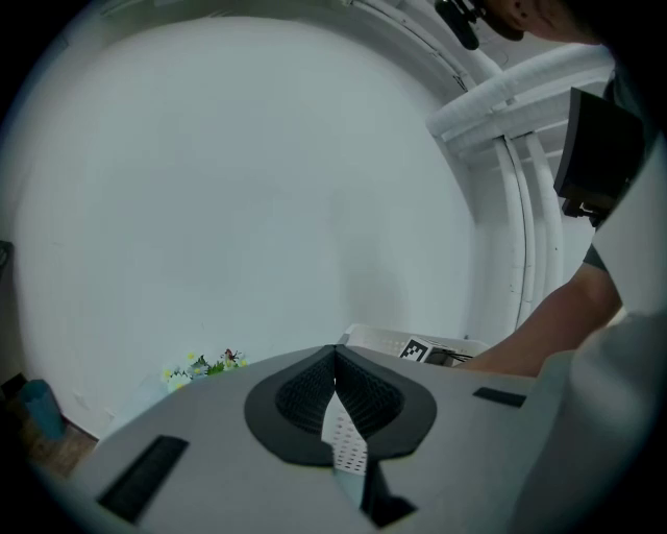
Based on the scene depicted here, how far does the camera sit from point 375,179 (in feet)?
1.489

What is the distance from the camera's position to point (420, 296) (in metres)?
0.547

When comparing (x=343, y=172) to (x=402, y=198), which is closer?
(x=343, y=172)

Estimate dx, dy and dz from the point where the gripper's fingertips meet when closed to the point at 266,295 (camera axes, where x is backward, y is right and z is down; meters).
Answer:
(-0.225, -0.162, 0.009)

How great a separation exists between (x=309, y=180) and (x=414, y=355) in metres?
0.454

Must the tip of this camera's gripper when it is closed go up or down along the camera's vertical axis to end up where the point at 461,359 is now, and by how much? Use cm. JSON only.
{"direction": "down", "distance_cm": 11.8}

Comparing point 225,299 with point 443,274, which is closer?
point 225,299

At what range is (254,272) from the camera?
1.064 ft

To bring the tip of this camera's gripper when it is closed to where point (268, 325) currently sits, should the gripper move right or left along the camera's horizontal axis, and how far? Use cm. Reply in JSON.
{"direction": "left", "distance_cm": 16.1}

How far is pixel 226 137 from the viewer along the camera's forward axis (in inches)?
11.01

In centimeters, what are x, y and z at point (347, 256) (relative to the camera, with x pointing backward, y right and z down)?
(-41.5, 3.4, -3.2)

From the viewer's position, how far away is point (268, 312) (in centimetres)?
33.6

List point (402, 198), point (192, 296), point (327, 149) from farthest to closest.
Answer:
point (402, 198) > point (327, 149) > point (192, 296)

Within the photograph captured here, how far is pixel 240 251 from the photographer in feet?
1.021

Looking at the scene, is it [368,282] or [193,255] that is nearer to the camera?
[193,255]

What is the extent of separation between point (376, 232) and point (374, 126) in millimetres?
416

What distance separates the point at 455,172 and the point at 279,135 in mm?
961

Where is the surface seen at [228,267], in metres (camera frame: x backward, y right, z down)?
(-0.302, -0.229, -0.001)

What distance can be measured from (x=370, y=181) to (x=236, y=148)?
0.384 meters

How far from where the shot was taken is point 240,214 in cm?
30.9

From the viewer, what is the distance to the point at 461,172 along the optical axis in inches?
29.25

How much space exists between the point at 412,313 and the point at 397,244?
25.8 centimetres

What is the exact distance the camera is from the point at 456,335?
71.5 centimetres

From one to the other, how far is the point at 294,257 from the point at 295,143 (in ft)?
1.013

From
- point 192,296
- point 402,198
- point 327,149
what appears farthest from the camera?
point 402,198

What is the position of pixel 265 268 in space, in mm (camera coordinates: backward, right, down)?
(-333, -155, 1)

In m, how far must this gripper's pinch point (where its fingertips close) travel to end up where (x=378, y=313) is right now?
0.383
